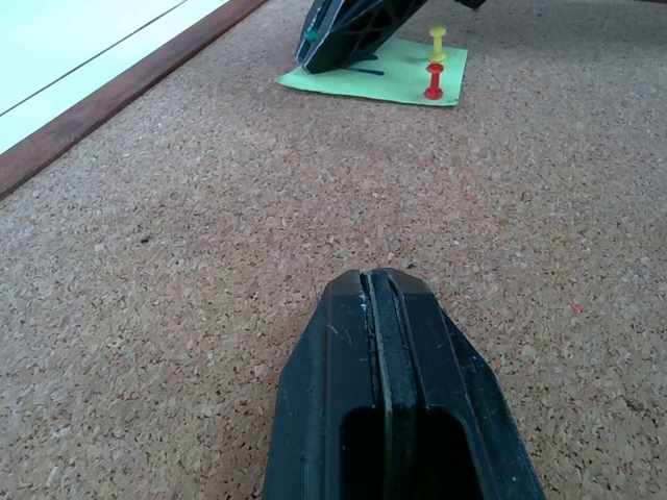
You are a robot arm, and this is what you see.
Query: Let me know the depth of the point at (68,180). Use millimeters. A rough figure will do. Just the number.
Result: 140
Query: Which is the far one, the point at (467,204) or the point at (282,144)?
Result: point at (282,144)
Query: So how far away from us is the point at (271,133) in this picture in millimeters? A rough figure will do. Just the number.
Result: 154
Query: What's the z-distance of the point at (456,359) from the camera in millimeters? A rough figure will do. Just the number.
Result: 67
